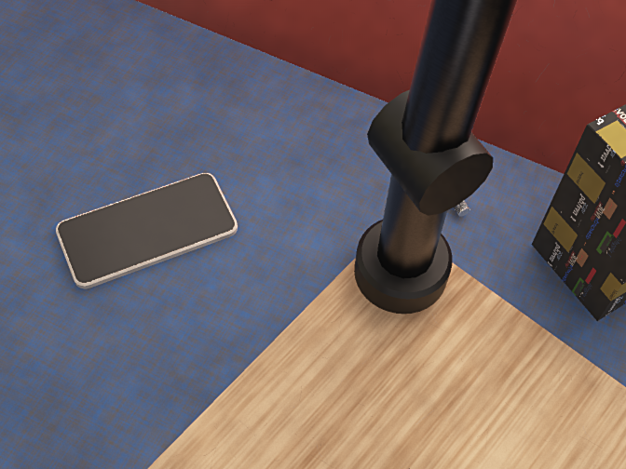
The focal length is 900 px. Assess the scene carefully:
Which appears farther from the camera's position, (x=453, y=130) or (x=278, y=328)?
(x=278, y=328)

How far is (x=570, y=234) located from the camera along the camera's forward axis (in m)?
0.74

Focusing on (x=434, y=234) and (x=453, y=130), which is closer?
(x=453, y=130)

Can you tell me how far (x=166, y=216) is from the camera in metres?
0.79

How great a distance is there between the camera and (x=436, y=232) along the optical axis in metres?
0.69

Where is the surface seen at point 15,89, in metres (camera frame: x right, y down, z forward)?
(-0.286, -0.139, 0.874)

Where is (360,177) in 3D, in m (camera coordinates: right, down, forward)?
(0.045, -0.053, 0.833)

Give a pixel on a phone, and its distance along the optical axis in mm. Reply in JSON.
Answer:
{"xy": [145, 230], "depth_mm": 785}

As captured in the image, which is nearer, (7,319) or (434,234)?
(434,234)

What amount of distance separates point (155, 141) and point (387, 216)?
0.27m

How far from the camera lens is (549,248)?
30.57 inches

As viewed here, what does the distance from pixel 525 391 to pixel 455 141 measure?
0.811 ft

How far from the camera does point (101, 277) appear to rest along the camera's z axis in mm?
759

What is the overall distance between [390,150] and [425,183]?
0.126 feet

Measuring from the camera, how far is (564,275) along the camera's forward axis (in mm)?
773

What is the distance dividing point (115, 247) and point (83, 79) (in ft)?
0.67

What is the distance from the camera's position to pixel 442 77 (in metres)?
0.54

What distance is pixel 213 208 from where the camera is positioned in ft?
2.62
